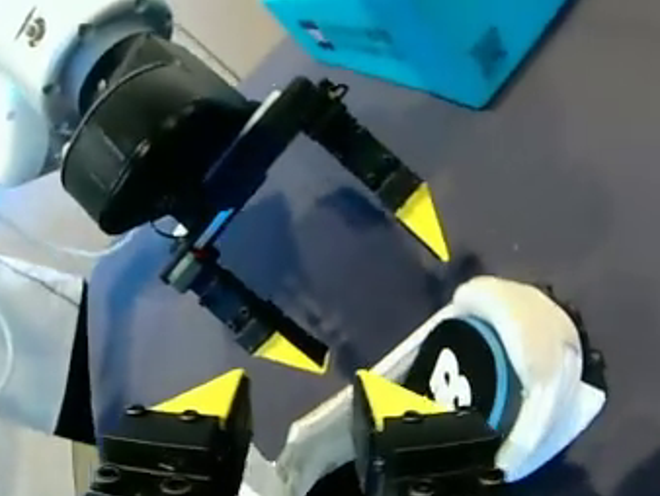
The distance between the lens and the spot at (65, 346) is 69.9cm.
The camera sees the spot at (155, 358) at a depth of 49.0cm.
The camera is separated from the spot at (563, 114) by 29.2cm.
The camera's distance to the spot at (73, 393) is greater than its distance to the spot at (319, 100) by 50.6cm.
